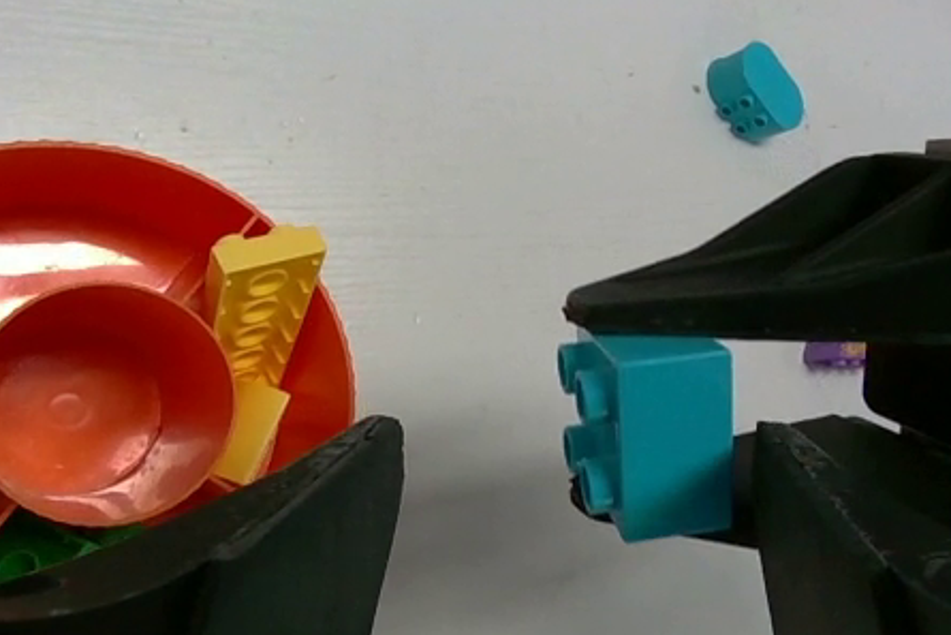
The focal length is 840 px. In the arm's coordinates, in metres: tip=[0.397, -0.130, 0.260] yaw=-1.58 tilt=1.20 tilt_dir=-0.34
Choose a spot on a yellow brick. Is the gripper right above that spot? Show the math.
Yellow brick: at (261, 296)
Where the gripper would land: (573, 436)
Offset right in the picture ≈ -0.012 m
Offset up in the picture ≈ 0.051 m
Picture right, in the arm's axes = (cos(yaw), sin(yaw)) = (cos(-1.58), sin(-1.58)) = (-0.009, -1.000)
Picture up, in the arm's axes = (-sin(yaw), cos(yaw)) = (1.000, -0.009)
Move = offset right × picture right + offset up × picture up = -0.012 × (-0.009, -1.000) + 0.051 × (1.000, -0.009) = (0.051, 0.012) m
New position = tip + move = (0.397, -0.130) + (0.051, 0.012) = (0.448, -0.118) m
Length of the move = √(0.051² + 0.012²) = 0.052 m
Lined up (within 0.02 m)? 0.052 ≥ 0.02, so no
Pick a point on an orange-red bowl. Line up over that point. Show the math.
Orange-red bowl: at (65, 163)
Where the gripper would land: (573, 436)
Offset right in the picture ≈ -0.067 m
Offset up in the picture ≈ 0.082 m
Picture right, in the arm's axes = (cos(yaw), sin(yaw)) = (cos(-1.58), sin(-1.58)) = (-0.009, -1.000)
Picture up, in the arm's axes = (-sin(yaw), cos(yaw)) = (1.000, -0.009)
Move = offset right × picture right + offset up × picture up = -0.067 × (-0.009, -1.000) + 0.082 × (1.000, -0.009) = (0.083, 0.066) m
New position = tip + move = (0.397, -0.130) + (0.083, 0.066) = (0.480, -0.064) m
Length of the move = √(0.083² + 0.066²) = 0.106 m
Lined up to begin with (within 0.02 m)? 0.106 ≥ 0.02, so no
